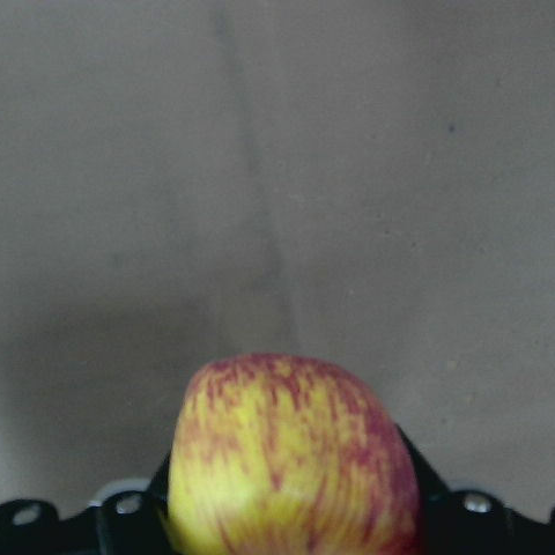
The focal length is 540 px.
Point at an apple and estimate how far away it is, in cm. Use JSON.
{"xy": [293, 463], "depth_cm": 11.0}
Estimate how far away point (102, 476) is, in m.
0.195
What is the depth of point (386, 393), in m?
0.187
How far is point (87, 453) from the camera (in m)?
0.193
